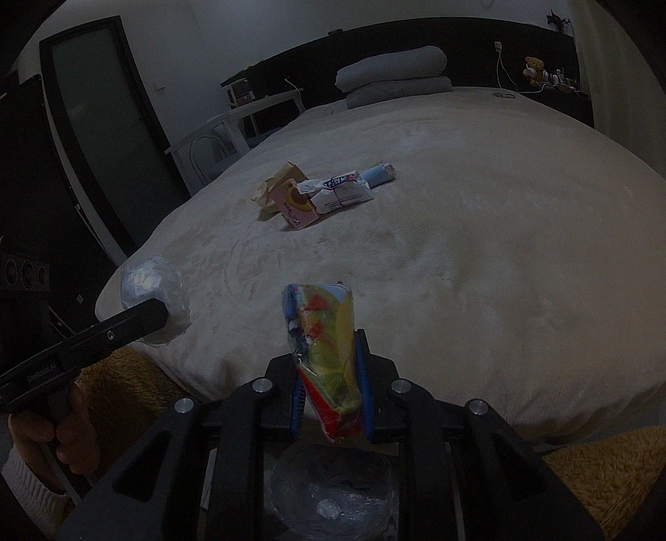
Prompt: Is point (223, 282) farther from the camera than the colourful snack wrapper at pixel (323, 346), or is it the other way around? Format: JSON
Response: {"value": "point (223, 282)"}

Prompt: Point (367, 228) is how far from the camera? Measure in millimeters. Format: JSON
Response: {"value_mm": 276}

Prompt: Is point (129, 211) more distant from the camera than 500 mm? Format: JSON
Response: {"value": true}

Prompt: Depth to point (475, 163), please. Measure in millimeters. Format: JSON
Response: {"value_mm": 328}

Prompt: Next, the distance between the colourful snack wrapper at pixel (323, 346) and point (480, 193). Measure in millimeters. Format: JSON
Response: {"value_mm": 305}

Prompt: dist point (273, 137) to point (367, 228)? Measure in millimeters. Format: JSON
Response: {"value_mm": 1085}

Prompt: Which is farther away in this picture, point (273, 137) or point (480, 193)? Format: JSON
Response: {"value": "point (273, 137)"}

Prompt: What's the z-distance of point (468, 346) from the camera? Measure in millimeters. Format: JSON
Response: {"value_mm": 161}

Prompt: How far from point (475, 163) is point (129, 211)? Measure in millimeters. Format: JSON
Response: {"value_mm": 1639}

